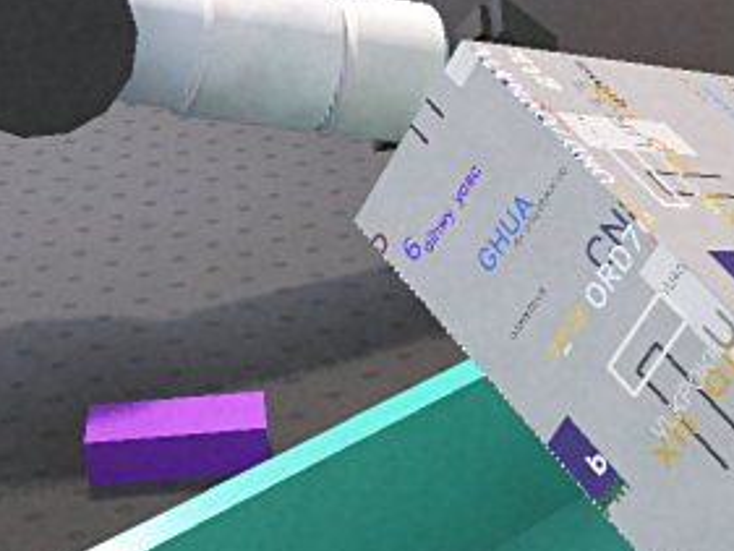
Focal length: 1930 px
Question: Work out whether the spot at (x=518, y=382) or the block at (x=176, y=437) is the more distant one.
Answer: the block at (x=176, y=437)

Question: For this photo, is the spot at (x=442, y=442) or the spot at (x=11, y=63) closer to the camera?
Answer: the spot at (x=442, y=442)

Question: Work out how far the spot at (x=377, y=385) is from the camera's viewpoint. Give it in m.
Answer: 0.856 m

